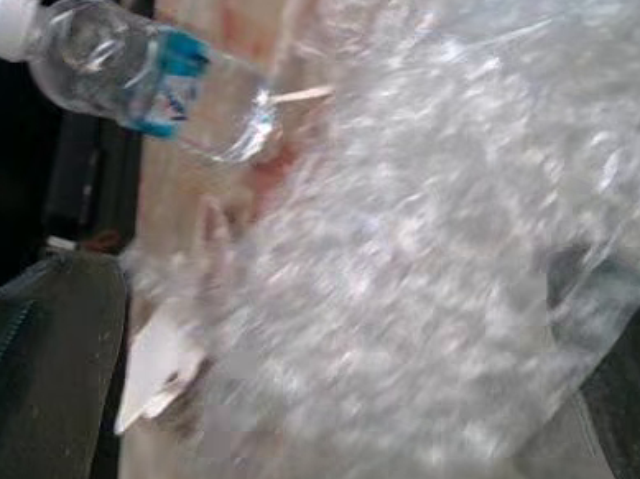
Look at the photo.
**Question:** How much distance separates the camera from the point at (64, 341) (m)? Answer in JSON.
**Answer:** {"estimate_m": 0.074}

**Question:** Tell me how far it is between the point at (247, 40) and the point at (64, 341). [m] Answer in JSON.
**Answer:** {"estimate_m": 0.341}

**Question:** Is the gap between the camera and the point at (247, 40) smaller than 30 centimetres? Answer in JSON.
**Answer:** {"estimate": false}

